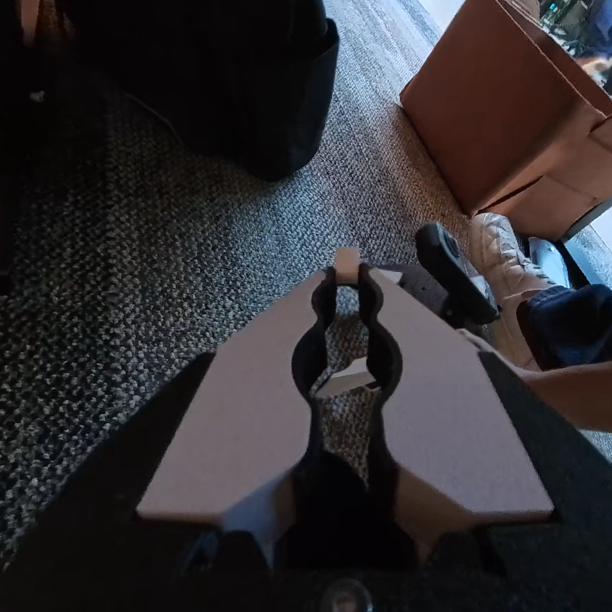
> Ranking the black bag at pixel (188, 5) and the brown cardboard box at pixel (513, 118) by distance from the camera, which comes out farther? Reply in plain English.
Between the black bag at pixel (188, 5) and the brown cardboard box at pixel (513, 118), the more distant from the lens is the brown cardboard box.
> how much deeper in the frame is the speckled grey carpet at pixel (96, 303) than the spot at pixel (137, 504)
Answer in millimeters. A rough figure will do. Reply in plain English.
Behind the spot at pixel (137, 504), at a greater camera distance, sits the speckled grey carpet at pixel (96, 303), by 290 mm.
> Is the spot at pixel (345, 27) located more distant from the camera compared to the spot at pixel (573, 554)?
yes
